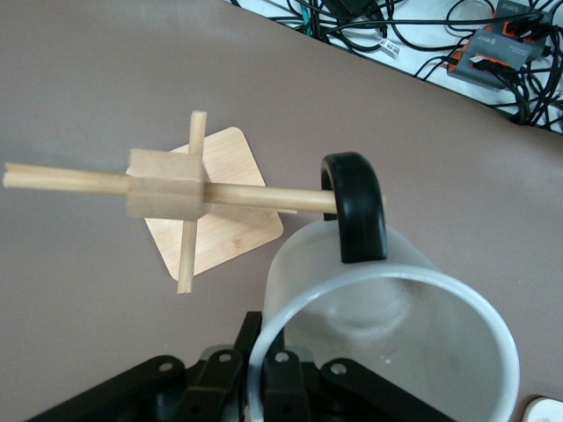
Prompt: i need the depth for the rack peg at (x=264, y=197)
Reply in plain English. Write "absent" for anything that's not in the picture.
Response: The distance from the camera to the rack peg at (x=264, y=197) is 15.3 centimetres.

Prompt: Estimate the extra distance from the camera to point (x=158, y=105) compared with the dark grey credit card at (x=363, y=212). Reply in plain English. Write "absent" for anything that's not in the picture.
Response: absent

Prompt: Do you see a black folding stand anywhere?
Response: Nope

Prompt: Need depth of point (x=361, y=168) from the camera. Reply in plain English.
Response: Point (x=361, y=168) lies at roughly 12.0 centimetres from the camera.

